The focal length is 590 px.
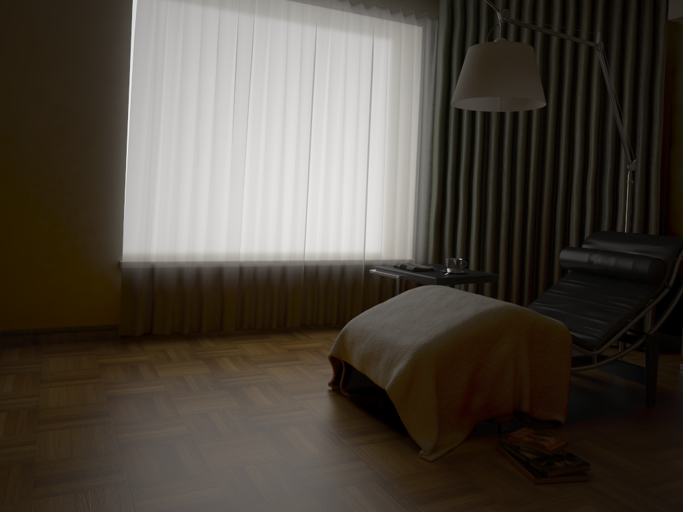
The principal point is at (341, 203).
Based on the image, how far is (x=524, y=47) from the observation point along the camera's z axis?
2.73 metres

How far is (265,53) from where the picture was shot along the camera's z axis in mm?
3835

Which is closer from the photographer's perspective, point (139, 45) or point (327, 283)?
point (139, 45)

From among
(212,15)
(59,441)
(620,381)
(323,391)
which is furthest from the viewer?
(212,15)

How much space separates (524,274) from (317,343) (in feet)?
5.15

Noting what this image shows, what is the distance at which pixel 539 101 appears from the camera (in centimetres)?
290

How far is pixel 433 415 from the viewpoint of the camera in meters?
2.19

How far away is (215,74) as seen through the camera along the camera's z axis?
3701 millimetres

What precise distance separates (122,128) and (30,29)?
720 millimetres

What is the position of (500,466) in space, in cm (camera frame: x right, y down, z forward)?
(56, 93, 208)

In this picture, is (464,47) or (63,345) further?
(464,47)

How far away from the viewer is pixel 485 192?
4245 mm

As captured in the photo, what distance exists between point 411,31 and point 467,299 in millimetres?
2429

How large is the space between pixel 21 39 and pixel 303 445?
270 centimetres

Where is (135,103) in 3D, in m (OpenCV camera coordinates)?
(-1.23, -0.59, 3.50)

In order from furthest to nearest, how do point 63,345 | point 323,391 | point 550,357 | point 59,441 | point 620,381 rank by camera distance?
point 63,345 → point 620,381 → point 323,391 → point 550,357 → point 59,441

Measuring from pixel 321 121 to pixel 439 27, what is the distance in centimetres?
119

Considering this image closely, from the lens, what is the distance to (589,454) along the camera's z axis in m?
2.22

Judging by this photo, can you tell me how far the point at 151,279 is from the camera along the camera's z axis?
11.8ft

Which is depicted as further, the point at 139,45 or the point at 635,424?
the point at 139,45

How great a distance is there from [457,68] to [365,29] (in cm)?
72

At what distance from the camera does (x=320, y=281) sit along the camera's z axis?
4.05 m

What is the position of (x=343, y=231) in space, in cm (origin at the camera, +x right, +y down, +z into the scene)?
(1, 20, 414)
